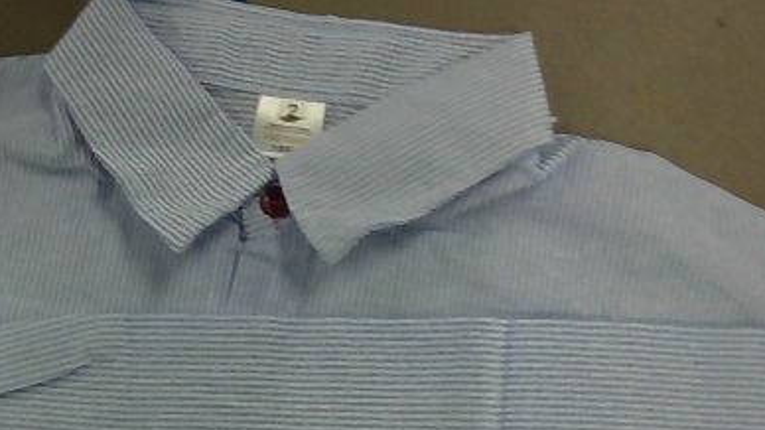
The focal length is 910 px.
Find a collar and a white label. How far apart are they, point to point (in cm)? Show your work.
Collar: pixel (450, 105), depth ≈ 33.6 cm
White label: pixel (288, 121), depth ≈ 35.0 cm
Difference across the image ≈ 5.9 cm
Depth difference = 35.0 - 33.6 = 1.4 cm
Straight-line distance = √(difference across the image² + depth difference²) = √(5.9² + 1.4²) = 6.1 cm
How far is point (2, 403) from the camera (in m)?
0.331
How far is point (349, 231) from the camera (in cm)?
31.8
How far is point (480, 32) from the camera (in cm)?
35.5
